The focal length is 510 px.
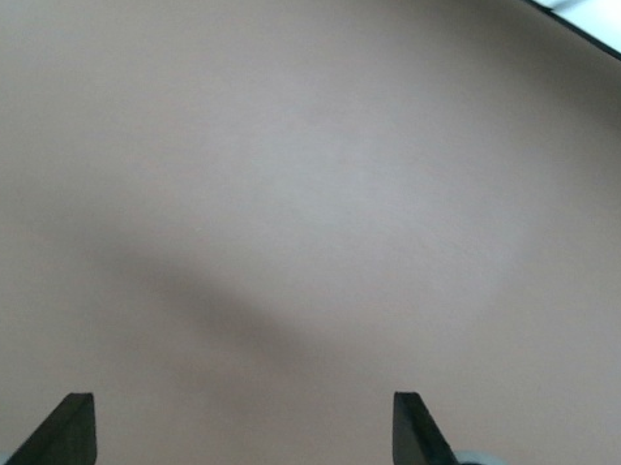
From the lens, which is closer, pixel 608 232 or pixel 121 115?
pixel 121 115

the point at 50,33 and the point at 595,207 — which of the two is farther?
the point at 595,207

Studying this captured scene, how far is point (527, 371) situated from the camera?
509 millimetres

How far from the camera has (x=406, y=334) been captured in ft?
1.64

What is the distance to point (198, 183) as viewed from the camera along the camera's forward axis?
1.583ft

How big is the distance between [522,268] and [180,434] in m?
0.37

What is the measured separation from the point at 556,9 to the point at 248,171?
31.0cm

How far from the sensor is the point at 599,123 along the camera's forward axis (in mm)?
503

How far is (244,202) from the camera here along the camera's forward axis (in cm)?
48.6

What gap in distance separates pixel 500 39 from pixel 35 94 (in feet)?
1.50

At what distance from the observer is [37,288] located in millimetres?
476

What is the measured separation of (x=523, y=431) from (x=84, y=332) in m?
0.44

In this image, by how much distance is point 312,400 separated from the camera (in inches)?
19.57

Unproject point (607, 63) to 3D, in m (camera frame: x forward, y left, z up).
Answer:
(0.502, -0.288, 0.165)

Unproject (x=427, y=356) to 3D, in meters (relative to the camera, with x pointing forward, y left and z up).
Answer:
(0.502, -0.112, -0.120)

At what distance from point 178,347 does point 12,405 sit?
17.2cm

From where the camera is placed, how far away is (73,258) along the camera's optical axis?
47.7cm

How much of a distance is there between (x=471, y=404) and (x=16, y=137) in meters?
0.51

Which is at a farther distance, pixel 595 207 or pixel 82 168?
pixel 595 207

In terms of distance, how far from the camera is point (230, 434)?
1.618ft

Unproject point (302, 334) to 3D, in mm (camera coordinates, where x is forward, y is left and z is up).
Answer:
(494, 9, -98)
